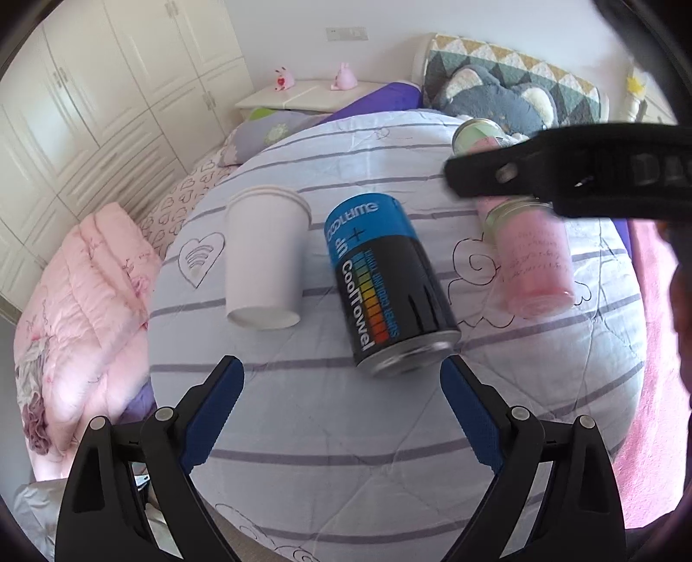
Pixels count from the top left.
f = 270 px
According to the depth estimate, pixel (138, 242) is 71.0 centimeters from the camera.
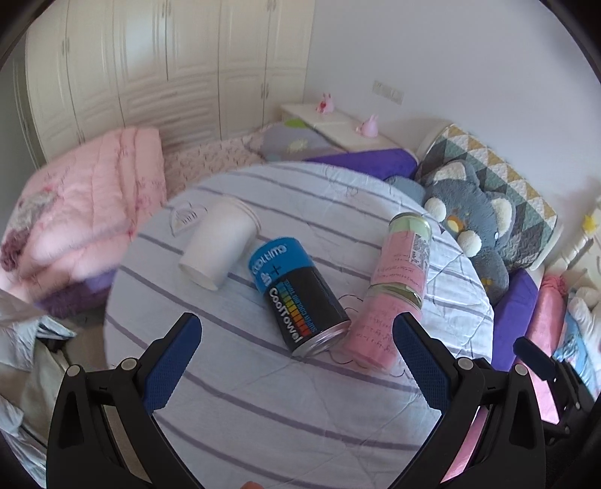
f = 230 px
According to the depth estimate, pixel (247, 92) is 156.7 centimeters from the camera.
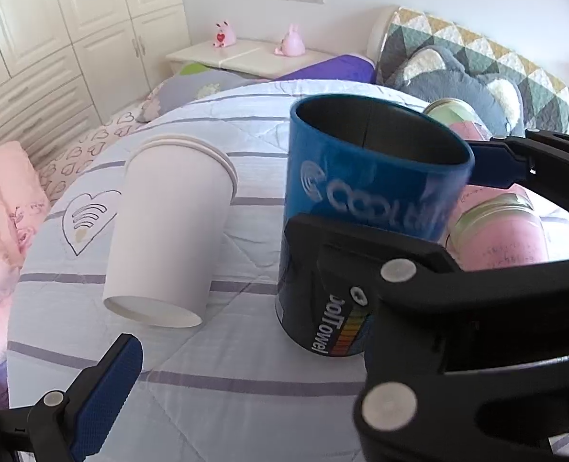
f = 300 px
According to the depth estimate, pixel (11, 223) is 50.7 centimeters from the camera.
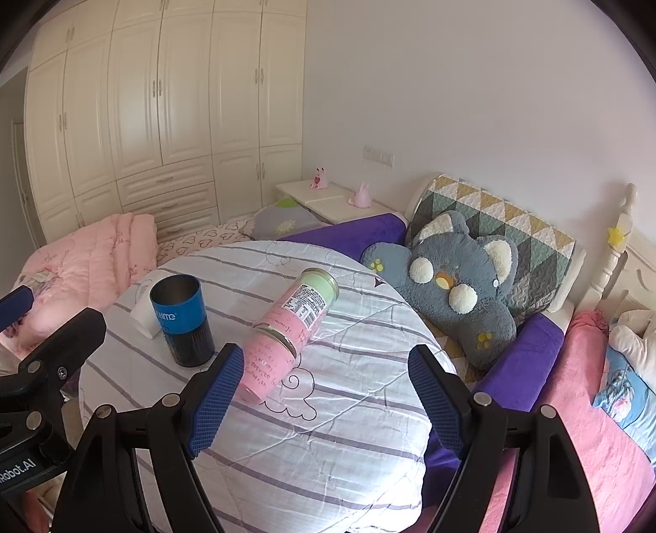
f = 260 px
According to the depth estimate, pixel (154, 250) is 104.7 centimeters from the camera.
